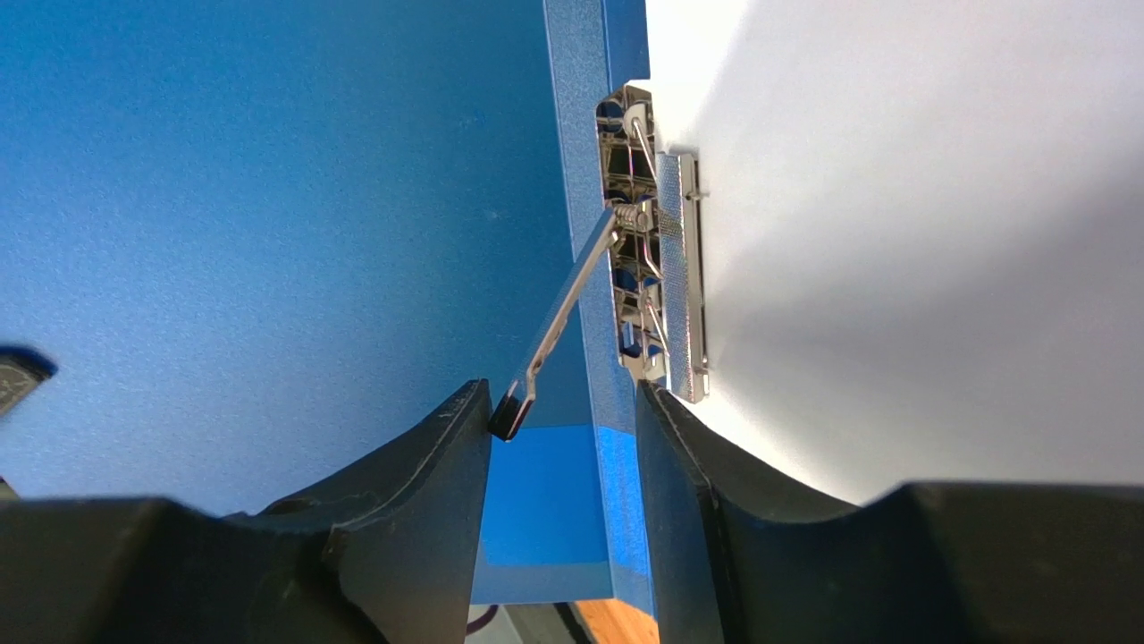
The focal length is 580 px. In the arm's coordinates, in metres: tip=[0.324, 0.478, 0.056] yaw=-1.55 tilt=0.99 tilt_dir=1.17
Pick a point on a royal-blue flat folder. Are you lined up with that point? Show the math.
Royal-blue flat folder: pixel (268, 202)
Where the gripper would land if lowered straight down: (653, 346)
Gap right in the picture ≈ -0.113 m
Gap up in the picture ≈ 0.026 m
Picture right, in the arm's axes = (cos(yaw), sin(yaw)) = (cos(-1.55), sin(-1.55)) = (0.021, -1.000)
Picture up, in the arm's axes = (-sin(yaw), cos(yaw)) = (1.000, 0.021)
Move = gap right × picture right + gap up × picture up = -0.113 × (0.021, -1.000) + 0.026 × (1.000, 0.021) = (0.024, 0.114) m
Target = tip + move = (0.324, 0.478) + (0.024, 0.114) = (0.348, 0.592) m
Distance to move = √(0.024² + 0.114²) = 0.116 m
Lined up (within 0.02 m)? 0.116 ≥ 0.02, so no
